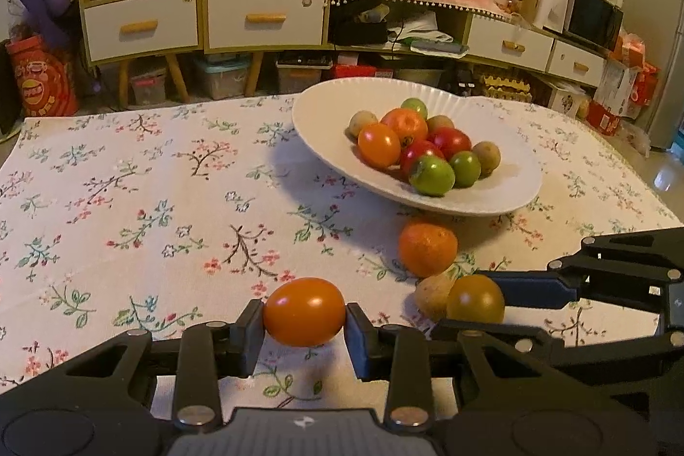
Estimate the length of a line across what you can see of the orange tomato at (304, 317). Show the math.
Real span ~ 2.9 cm
Edge pixels: (304, 277), (304, 347)
Span in the image = 347 - 277 = 70 px
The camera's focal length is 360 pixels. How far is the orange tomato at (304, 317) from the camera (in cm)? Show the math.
Distance = focal length * real span / span in the image = 360 * 2.9 / 70 = 14.9 cm
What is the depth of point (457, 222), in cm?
24.9
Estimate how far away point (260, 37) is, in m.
1.018
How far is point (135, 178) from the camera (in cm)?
26.8
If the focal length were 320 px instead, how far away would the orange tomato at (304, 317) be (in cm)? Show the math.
Distance = focal length * real span / span in the image = 320 * 2.9 / 70 = 13.3 cm
